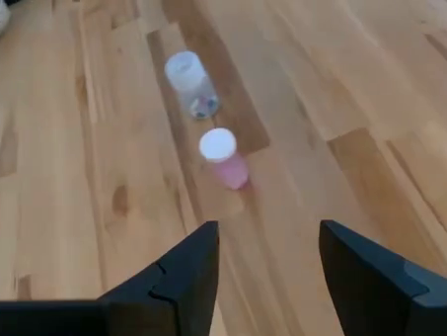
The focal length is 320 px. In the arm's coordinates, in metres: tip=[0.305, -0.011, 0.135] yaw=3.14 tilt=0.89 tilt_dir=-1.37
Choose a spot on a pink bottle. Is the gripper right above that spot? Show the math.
Pink bottle: at (222, 157)
Spot straight below the gripper: (305, 298)
Offset right in the image ≈ -0.046 m
Offset up in the image ≈ 0.090 m
Image right, in the arm's axes = (cos(yaw), sin(yaw)) = (cos(3.14), sin(3.14)) = (-1.000, 0.002)
Image up, in the arm's axes = (-sin(yaw), cos(yaw)) = (-0.002, -1.000)
Move = offset right · image right + offset up · image up = -0.046 · (-1.000, 0.002) + 0.090 · (-0.002, -1.000) = (0.046, -0.090) m
New position = tip + move = (0.305, -0.011) + (0.046, -0.090) = (0.351, -0.101) m
Distance to move = √(0.046² + (-0.090)²) = 0.101 m
Lined up (within 0.02 m)? 0.101 ≥ 0.02, so no
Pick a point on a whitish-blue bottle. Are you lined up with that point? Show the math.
Whitish-blue bottle: at (188, 84)
Spot straight below the gripper: (305, 298)
Offset right in the image ≈ -0.081 m
Offset up in the image ≈ 0.175 m
Image right, in the arm's axes = (cos(yaw), sin(yaw)) = (cos(3.14), sin(3.14)) = (-1.000, 0.002)
Image up, in the arm's axes = (-sin(yaw), cos(yaw)) = (-0.002, -1.000)
Move = offset right · image right + offset up · image up = -0.081 · (-1.000, 0.002) + 0.175 · (-0.002, -1.000) = (0.081, -0.175) m
New position = tip + move = (0.305, -0.011) + (0.081, -0.175) = (0.386, -0.186) m
Distance to move = √(0.081² + (-0.175)²) = 0.193 m
Lined up (within 0.02 m)? 0.193 ≥ 0.02, so no
